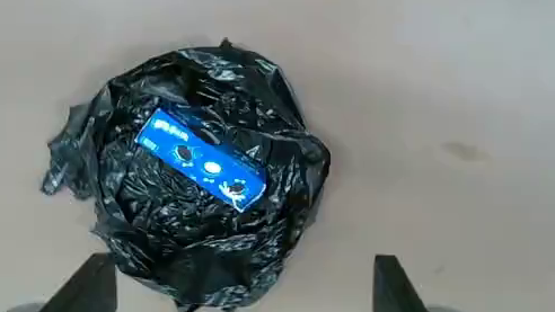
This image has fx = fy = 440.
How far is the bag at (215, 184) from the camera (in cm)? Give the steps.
Physical span: about 34.3 cm
Edge pixels: (112, 79), (287, 257)
Apparent span = sqrt((287 - 112)^2 + (257 - 79)^2) = 250 px
Distance = focal length * physical span / apparent span = 440 * 34.3 / 250 = 60.4 cm
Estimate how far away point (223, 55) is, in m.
0.541
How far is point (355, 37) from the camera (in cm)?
60.9
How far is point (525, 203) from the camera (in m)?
0.695
